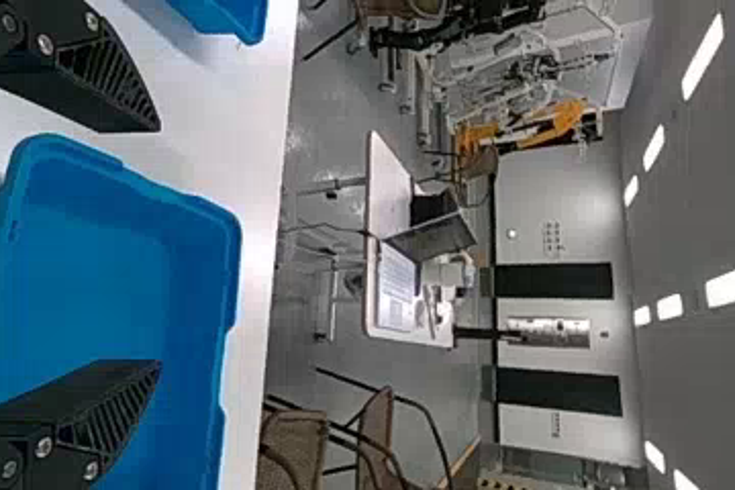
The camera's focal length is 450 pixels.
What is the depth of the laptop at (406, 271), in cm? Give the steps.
True size ≈ 33.2 cm
Edges: (377, 313), (447, 215)
Size in the image = √((447 − 377)² + (313 − 215)²) = 120 px
Depth = focal length × true size / size in the image = 450 × 33.2 / 120 = 124.5 cm
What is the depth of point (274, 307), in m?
2.064
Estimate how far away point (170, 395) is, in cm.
45.5
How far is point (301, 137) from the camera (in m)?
2.378
